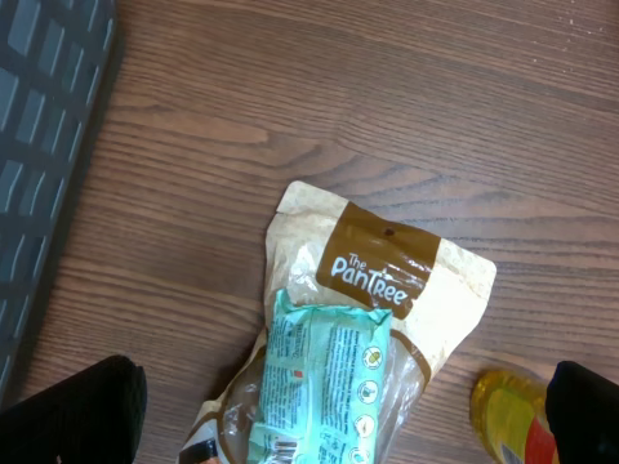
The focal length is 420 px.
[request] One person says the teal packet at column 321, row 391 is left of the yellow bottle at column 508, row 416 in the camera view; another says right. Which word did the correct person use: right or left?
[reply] Left
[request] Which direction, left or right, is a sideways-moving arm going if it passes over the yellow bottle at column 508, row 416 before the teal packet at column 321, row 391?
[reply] Left
